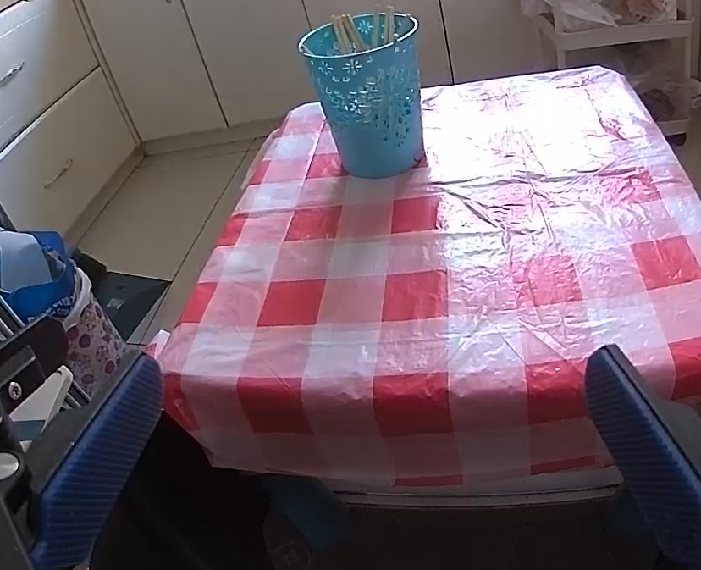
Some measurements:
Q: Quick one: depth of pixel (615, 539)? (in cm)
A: Maybe 60.1 centimeters.
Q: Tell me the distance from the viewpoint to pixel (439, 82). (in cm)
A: About 137.5 centimeters.
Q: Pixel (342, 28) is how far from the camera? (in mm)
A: About 549 millimeters from the camera.
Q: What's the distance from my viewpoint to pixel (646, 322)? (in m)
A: Somewhere near 0.348 meters.
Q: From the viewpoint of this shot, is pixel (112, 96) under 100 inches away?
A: yes
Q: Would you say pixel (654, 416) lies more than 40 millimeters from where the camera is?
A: yes
